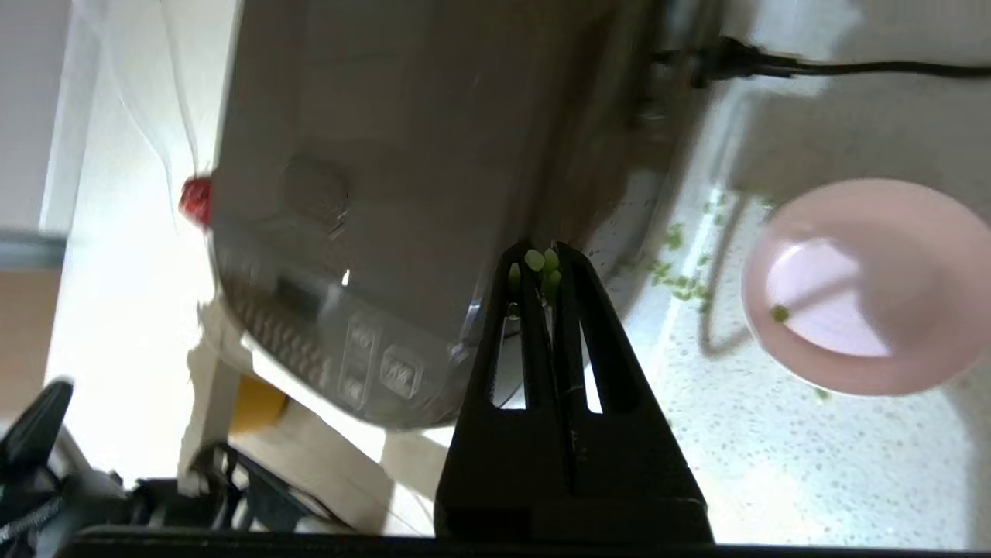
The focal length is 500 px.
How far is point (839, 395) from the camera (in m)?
0.317
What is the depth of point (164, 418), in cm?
73.7
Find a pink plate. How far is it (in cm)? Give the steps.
Pixel: (869, 260)
Edge pixels: (866, 179), (866, 394)
Apparent size = 394 - 179 = 215 px
True size ≈ 12.8 cm
Distance from the camera = focal length × true size / apparent size = 500 × 12.8 / 215 = 29.8 cm
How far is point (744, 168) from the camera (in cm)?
34.9
